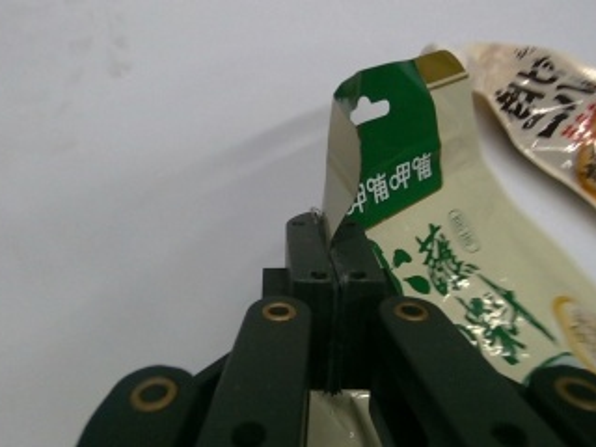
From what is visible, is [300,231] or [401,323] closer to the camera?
[401,323]

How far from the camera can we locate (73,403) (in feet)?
0.414

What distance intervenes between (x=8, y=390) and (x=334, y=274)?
11.7cm

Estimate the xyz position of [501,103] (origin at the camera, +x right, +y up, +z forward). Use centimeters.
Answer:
(10.2, 6.0, 20.7)

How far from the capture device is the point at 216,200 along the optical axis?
0.563ft

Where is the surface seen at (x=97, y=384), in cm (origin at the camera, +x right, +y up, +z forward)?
(-6.6, -5.3, 13.0)

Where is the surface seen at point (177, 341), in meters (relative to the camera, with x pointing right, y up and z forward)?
(-0.042, -0.042, 0.140)

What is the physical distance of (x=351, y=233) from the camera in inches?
4.27

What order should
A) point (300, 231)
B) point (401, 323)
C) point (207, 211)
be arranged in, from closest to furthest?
point (401, 323) → point (300, 231) → point (207, 211)

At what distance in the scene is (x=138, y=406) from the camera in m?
0.053

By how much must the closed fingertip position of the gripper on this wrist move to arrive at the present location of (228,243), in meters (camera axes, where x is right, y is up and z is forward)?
(-0.032, 0.000, 0.048)

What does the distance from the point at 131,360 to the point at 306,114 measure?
13.7 cm

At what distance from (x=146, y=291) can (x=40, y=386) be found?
0.045 meters

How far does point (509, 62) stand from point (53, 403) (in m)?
0.263

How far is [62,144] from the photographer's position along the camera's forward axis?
17.9 cm

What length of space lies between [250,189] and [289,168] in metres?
0.021

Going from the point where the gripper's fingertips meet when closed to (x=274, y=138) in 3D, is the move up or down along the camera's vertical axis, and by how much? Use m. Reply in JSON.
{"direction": "up", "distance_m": 0.048}

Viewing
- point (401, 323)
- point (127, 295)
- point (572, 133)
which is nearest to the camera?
point (401, 323)

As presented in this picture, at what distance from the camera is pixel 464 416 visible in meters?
0.050

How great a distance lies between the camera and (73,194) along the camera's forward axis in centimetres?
16.6

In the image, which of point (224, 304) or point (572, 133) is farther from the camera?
point (572, 133)

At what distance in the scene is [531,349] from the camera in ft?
0.460

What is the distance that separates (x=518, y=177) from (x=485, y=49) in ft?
0.276

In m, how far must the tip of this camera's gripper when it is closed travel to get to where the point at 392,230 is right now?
0.064

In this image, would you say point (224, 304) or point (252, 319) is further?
point (224, 304)

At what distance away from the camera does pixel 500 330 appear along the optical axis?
144 millimetres

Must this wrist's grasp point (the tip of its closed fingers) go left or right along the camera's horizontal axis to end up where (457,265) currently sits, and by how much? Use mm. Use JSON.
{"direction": "right", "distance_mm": 59}
